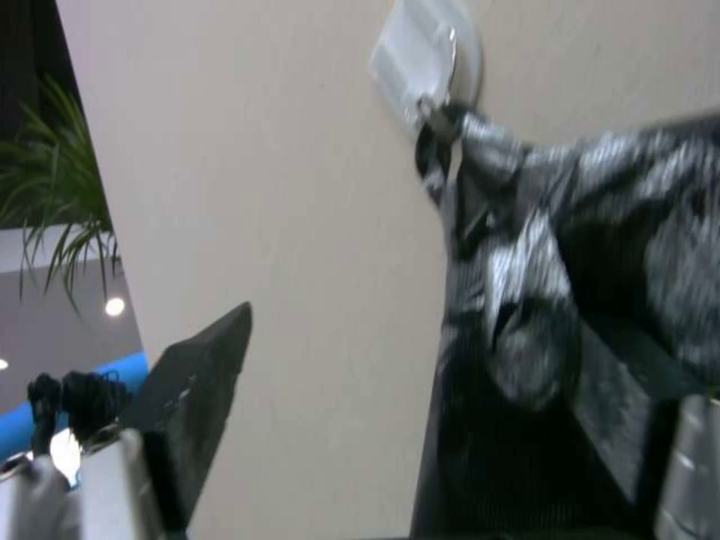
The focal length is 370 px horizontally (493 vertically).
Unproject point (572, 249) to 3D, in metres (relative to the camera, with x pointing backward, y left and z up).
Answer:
(-0.100, -0.058, 0.005)

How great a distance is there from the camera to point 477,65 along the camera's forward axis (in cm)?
14.2

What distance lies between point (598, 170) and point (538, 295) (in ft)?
0.096

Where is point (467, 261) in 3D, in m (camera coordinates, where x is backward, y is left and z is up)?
(-0.124, -0.037, 0.003)

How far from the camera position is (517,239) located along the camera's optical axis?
110 millimetres

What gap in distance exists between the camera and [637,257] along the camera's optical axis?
0.092m

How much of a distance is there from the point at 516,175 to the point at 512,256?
0.067 ft

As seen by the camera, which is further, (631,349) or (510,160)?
(510,160)

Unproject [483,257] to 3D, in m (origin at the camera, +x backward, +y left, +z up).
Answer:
(-0.119, -0.040, 0.003)

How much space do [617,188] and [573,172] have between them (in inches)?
0.45

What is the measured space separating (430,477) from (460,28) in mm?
130

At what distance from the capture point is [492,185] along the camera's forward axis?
118 millimetres

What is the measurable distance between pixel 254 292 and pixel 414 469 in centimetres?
16.3

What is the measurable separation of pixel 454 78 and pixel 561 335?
0.087 metres

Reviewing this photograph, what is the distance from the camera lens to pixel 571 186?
10.0 cm

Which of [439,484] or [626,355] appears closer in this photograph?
[626,355]

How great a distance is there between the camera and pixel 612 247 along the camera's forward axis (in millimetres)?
95

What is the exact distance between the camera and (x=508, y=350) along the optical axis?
105 mm

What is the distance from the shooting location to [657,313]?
0.089m

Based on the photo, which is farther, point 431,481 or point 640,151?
point 431,481

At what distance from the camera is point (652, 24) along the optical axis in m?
0.108
